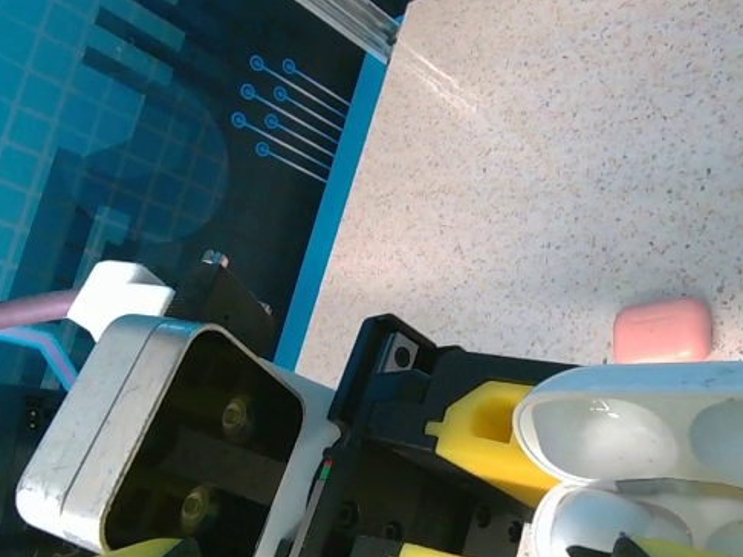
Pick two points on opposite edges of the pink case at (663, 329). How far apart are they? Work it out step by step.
Physical span ≈ 5.8 cm
Edges: (613, 331), (711, 328)
Apparent span = √((711 − 613)² + (331 − 328)²) = 98 px
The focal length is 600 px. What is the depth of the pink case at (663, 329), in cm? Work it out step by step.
Distance = focal length × physical span / apparent span = 600 × 5.8 / 98 = 35.5 cm
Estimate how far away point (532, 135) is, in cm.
52.3
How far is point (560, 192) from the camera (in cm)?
48.2
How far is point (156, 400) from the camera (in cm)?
9.8
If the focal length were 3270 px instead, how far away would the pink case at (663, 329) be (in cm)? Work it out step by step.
Distance = focal length × physical span / apparent span = 3270 × 5.8 / 98 = 193.5 cm
